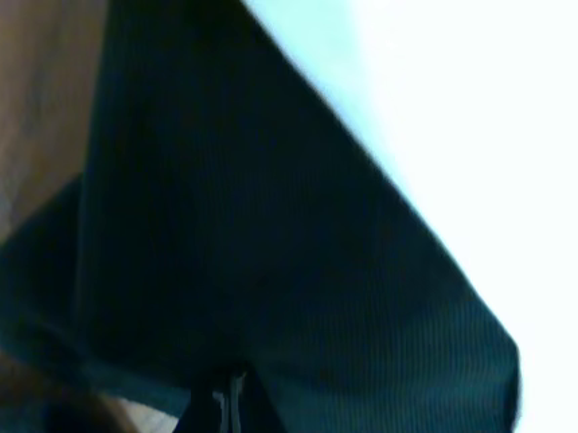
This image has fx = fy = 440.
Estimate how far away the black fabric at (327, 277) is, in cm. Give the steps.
Physical span ≈ 9.8 cm
Edges: (87, 159), (517, 371)
Apparent span = √((517 - 87)² + (371 - 159)²) = 479 px
Distance from the camera = focal length × physical span / apparent span = 440 × 9.8 / 479 = 9.0 cm
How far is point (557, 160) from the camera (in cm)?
7.6
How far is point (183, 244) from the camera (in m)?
0.095
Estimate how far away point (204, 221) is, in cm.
9.3
